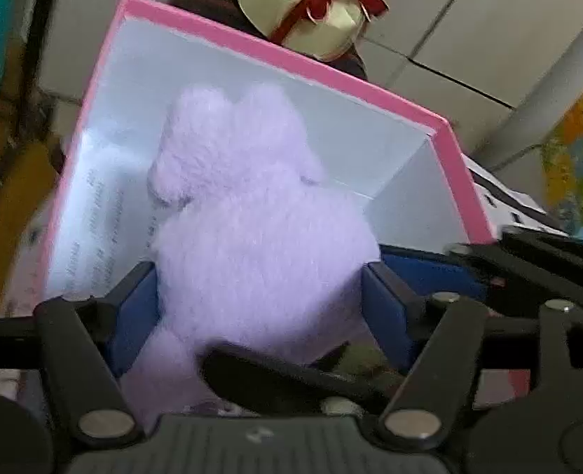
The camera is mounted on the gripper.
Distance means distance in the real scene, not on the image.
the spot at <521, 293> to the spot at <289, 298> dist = 7.8 cm.
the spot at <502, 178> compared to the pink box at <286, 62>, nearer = The pink box at <286, 62>.
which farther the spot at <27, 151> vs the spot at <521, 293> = The spot at <27, 151>.
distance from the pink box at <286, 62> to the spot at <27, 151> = 93.9 cm.
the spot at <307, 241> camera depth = 15.1 cm.
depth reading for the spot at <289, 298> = 14.8 cm.
